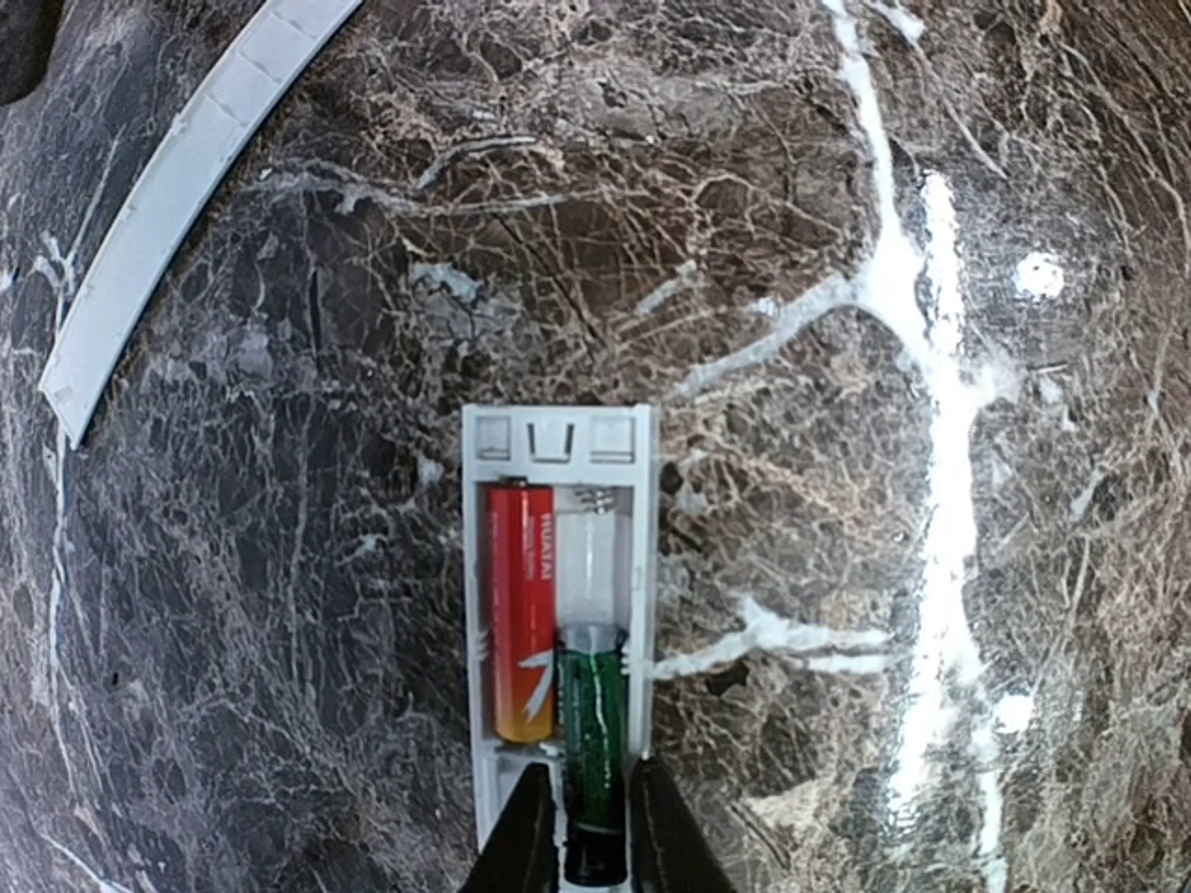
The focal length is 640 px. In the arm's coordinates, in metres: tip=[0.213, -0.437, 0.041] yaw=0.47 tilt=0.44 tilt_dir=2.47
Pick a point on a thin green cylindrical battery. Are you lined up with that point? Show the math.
Thin green cylindrical battery: at (588, 659)
Where the gripper would land: (619, 721)
Error right in the image ≈ -0.001 m
Error up in the image ≈ 0.023 m
Image right, in the arm's axes = (cos(yaw), sin(yaw)) = (cos(0.47), sin(0.47)) = (0.892, 0.453)
Image up, in the arm's axes = (-sin(yaw), cos(yaw)) = (-0.453, 0.892)
Move = error right · image right + error up · image up = -0.001 · (0.892, 0.453) + 0.023 · (-0.453, 0.892) = (-0.011, 0.020) m
New position = tip + move = (0.213, -0.437) + (-0.011, 0.020) = (0.202, -0.417) m
Length of the move = √((-0.011)² + 0.020²) = 0.023 m
Lined up (within 0.02 m)? 0.023 ≥ 0.02, so no
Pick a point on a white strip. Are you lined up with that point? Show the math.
White strip: at (274, 47)
Where the gripper would land: (619, 721)
Error right in the image ≈ -0.082 m
Error up in the image ≈ 0.155 m
Image right, in the arm's axes = (cos(yaw), sin(yaw)) = (cos(0.47), sin(0.47)) = (0.892, 0.453)
Image up, in the arm's axes = (-sin(yaw), cos(yaw)) = (-0.453, 0.892)
Move = error right · image right + error up · image up = -0.082 · (0.892, 0.453) + 0.155 · (-0.453, 0.892) = (-0.143, 0.101) m
New position = tip + move = (0.213, -0.437) + (-0.143, 0.101) = (0.070, -0.336) m
Length of the move = √((-0.143)² + 0.101²) = 0.175 m
Lined up (within 0.02 m)? 0.175 ≥ 0.02, so no
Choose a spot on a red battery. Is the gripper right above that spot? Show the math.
Red battery: at (518, 510)
Where the gripper would land: (619, 721)
Error right in the image ≈ -0.012 m
Error up in the image ≈ 0.045 m
Image right, in the arm's axes = (cos(yaw), sin(yaw)) = (cos(0.47), sin(0.47)) = (0.892, 0.453)
Image up, in the arm's axes = (-sin(yaw), cos(yaw)) = (-0.453, 0.892)
Move = error right · image right + error up · image up = -0.012 · (0.892, 0.453) + 0.045 · (-0.453, 0.892) = (-0.031, 0.035) m
New position = tip + move = (0.213, -0.437) + (-0.031, 0.035) = (0.182, -0.402) m
Length of the move = √((-0.031)² + 0.035²) = 0.047 m
Lined up (within 0.02 m)? 0.047 ≥ 0.02, so no
